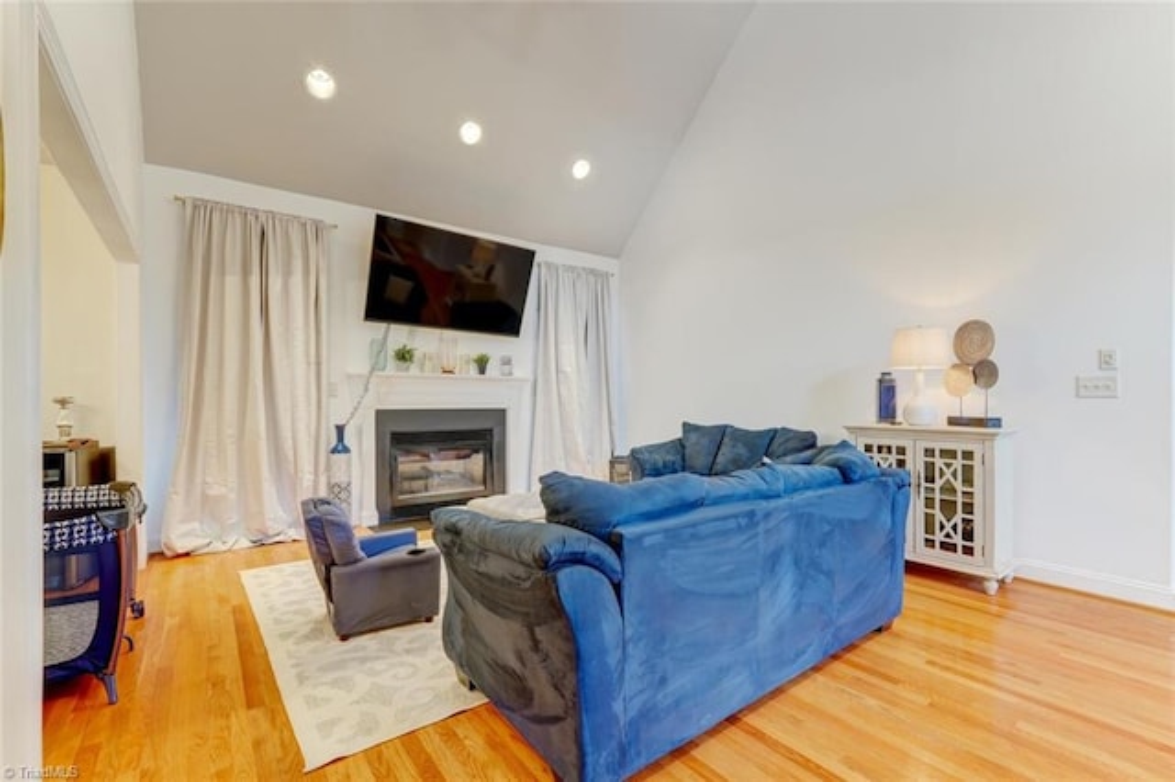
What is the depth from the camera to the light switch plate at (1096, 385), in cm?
315.1
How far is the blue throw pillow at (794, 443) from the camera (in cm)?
432.0
